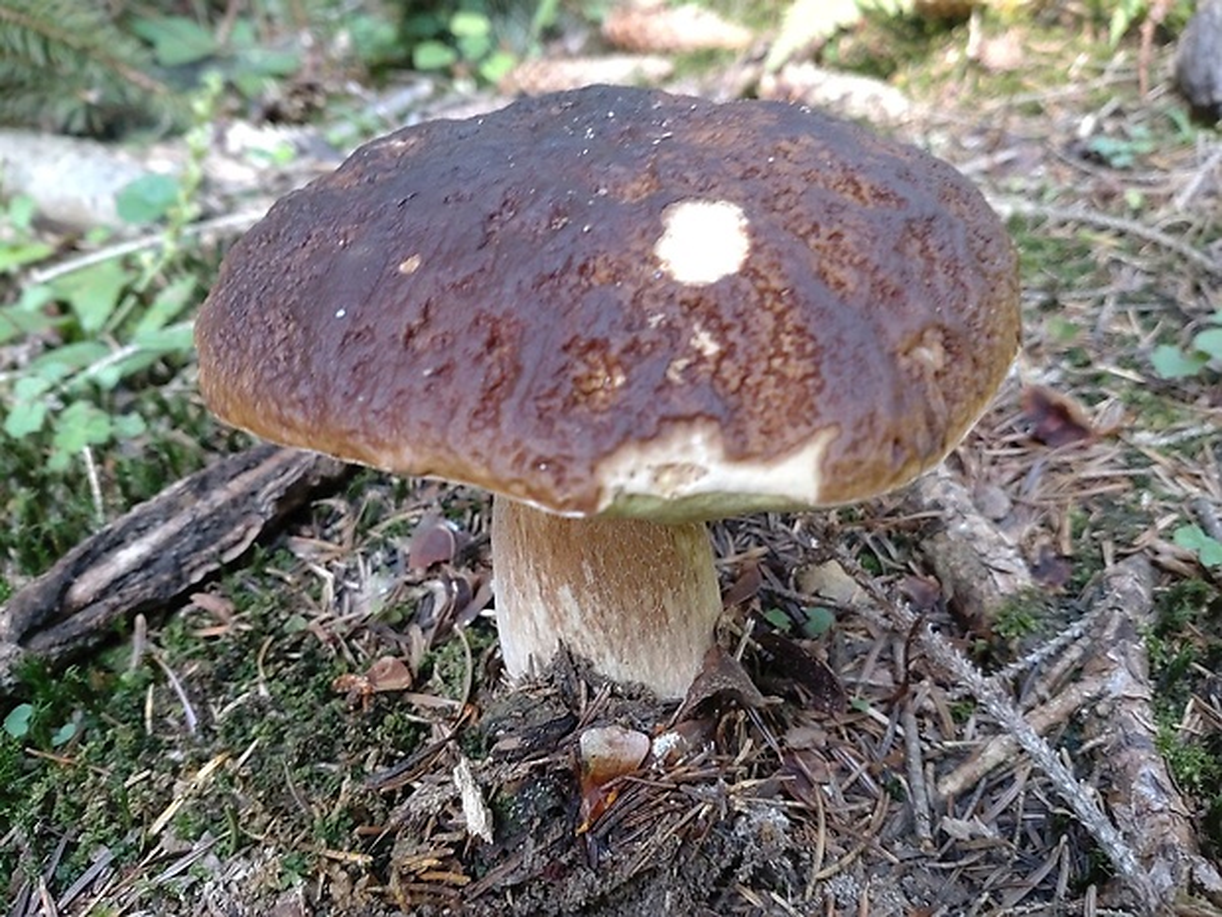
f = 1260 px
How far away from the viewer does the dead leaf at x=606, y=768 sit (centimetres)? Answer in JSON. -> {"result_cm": 26.1}
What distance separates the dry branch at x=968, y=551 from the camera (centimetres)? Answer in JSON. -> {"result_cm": 31.2}
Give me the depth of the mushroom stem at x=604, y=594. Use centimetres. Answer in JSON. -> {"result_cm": 26.7}
